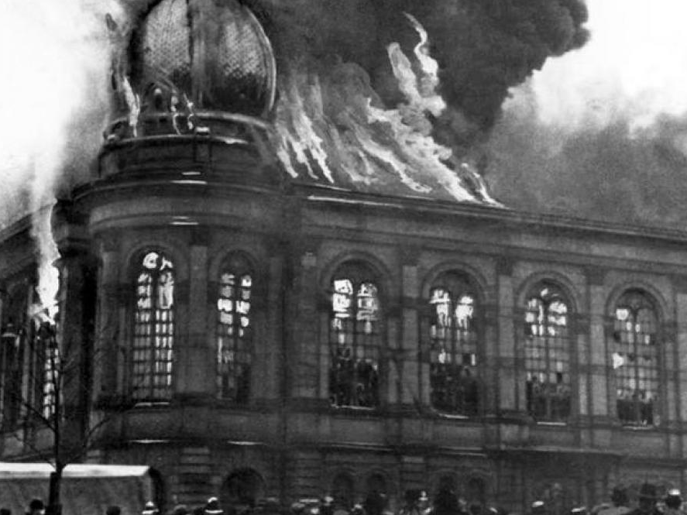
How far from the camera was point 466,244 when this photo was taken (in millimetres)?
52026

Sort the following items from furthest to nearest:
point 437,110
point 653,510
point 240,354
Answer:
point 437,110, point 240,354, point 653,510

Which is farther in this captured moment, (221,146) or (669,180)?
(669,180)

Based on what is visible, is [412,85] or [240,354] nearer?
[240,354]

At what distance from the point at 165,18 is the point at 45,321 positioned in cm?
1027

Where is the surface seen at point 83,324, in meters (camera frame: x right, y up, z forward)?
(-8.02, -2.08, 50.47)

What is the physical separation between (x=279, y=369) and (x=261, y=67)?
10139 mm

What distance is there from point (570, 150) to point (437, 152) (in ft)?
46.3

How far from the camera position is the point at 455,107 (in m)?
64.3

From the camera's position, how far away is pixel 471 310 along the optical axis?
5226cm

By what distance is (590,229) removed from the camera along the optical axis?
5394 cm

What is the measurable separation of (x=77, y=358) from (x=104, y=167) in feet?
19.6

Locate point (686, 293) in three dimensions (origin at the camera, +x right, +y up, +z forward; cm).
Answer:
(1171, -124, 5546)

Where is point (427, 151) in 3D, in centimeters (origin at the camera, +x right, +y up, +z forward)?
(288, 362, 5551)

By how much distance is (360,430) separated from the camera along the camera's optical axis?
49.3 meters

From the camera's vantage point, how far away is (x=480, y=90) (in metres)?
63.6

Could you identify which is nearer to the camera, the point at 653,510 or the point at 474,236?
the point at 653,510

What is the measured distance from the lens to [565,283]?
53.7 m

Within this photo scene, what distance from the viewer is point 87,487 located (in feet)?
130

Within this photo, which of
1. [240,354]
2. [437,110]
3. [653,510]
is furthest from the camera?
[437,110]

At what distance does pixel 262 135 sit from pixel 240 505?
12.2 meters

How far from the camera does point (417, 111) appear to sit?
2228 inches

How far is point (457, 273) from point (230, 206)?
8.52 metres
